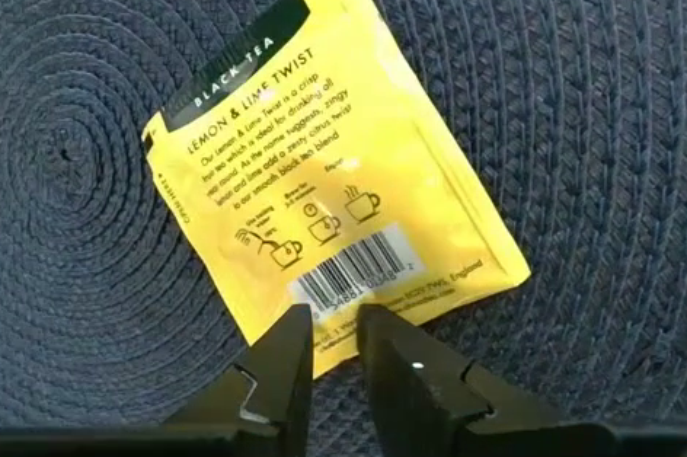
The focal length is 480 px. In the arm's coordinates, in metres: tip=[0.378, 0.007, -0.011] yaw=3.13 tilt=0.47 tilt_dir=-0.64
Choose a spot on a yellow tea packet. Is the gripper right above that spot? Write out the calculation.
Yellow tea packet: pixel (319, 179)
Going straight down, the gripper lands at: (348, 331)
Error right in the picture ≈ -0.004 m
Error up in the picture ≈ 0.034 m
Picture right, in the arm's axes = (cos(yaw), sin(yaw)) = (cos(3.13), sin(3.13)) = (-1.000, 0.012)
Picture up, in the arm's axes = (-sin(yaw), cos(yaw)) = (-0.012, -1.000)
Move = error right × picture right + error up × picture up = -0.004 × (-1.000, 0.012) + 0.034 × (-0.012, -1.000) = (0.004, -0.034) m
Goal = tip + move = (0.378, 0.007) + (0.004, -0.034) = (0.382, -0.027) m
Length of the move = √(0.004² + (-0.034)²) = 0.034 m
Lined up (within 0.02 m)? 0.034 ≥ 0.02, so no
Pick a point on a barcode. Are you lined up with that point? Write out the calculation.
Barcode: pixel (342, 301)
Going straight down, the gripper lands at: (348, 331)
Error right in the picture ≈ 0.001 m
Error up in the picture ≈ 0.008 m
Picture right, in the arm's axes = (cos(yaw), sin(yaw)) = (cos(3.13), sin(3.13)) = (-1.000, 0.012)
Picture up, in the arm's axes = (-sin(yaw), cos(yaw)) = (-0.012, -1.000)
Move = error right × picture right + error up × picture up = 0.001 × (-1.000, 0.012) + 0.008 × (-0.012, -1.000) = (-0.001, -0.008) m
Goal = tip + move = (0.378, 0.007) + (-0.001, -0.008) = (0.377, -0.001) m
Length of the move = √((-0.001)² + (-0.008)²) = 0.008 m
Lined up (within 0.02 m)? 0.008 < 0.02, so yes
